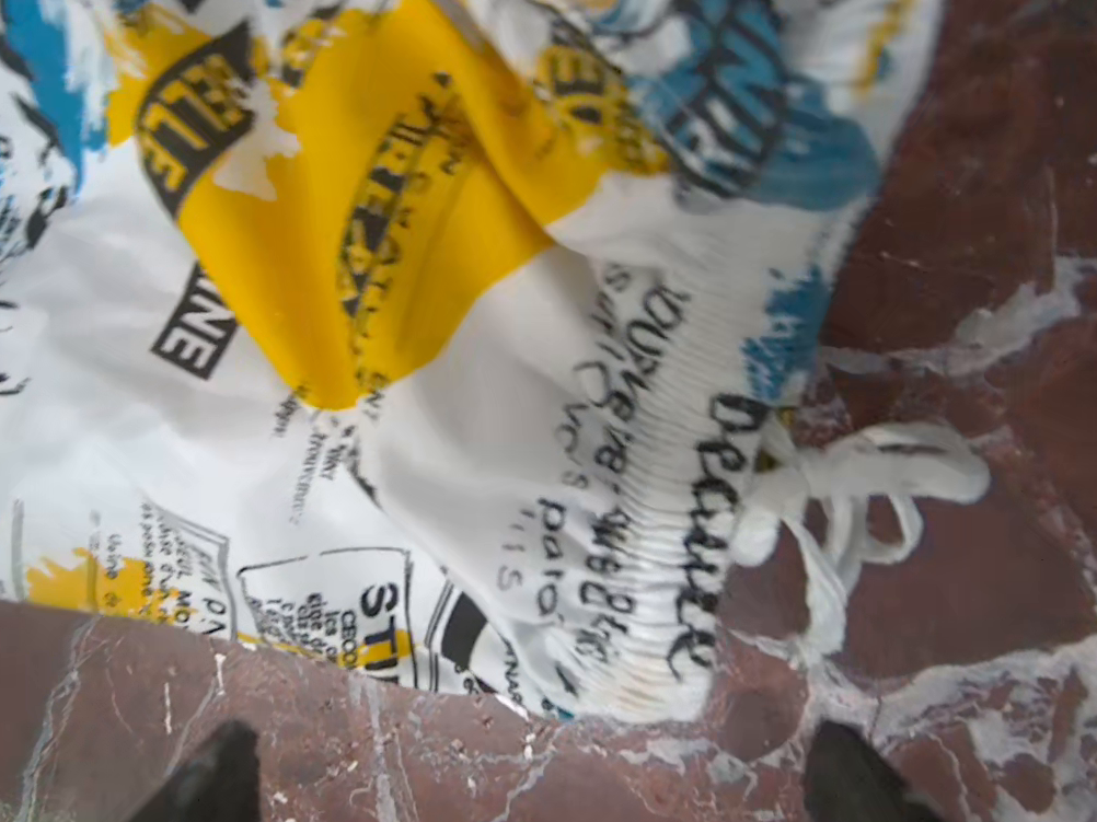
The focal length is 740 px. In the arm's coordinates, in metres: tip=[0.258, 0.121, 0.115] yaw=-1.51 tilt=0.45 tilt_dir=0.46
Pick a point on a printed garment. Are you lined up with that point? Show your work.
Printed garment: at (189, 198)
Where the gripper would land: (563, 600)
Gap right in the image ≈ -0.082 m
Gap up in the image ≈ 0.073 m
Image right, in the arm's axes = (cos(yaw), sin(yaw)) = (cos(-1.51), sin(-1.51)) = (0.061, -0.998)
Image up, in the arm's axes = (-sin(yaw), cos(yaw)) = (0.998, 0.061)
Move = gap right × image right + gap up × image up = -0.082 × (0.061, -0.998) + 0.073 × (0.998, 0.061) = (0.068, 0.086) m
Target = tip + move = (0.258, 0.121) + (0.068, 0.086) = (0.326, 0.207) m
Distance to move = √(0.068² + 0.086²) = 0.110 m
Lined up (within 0.02 m)? 0.110 ≥ 0.02, so no
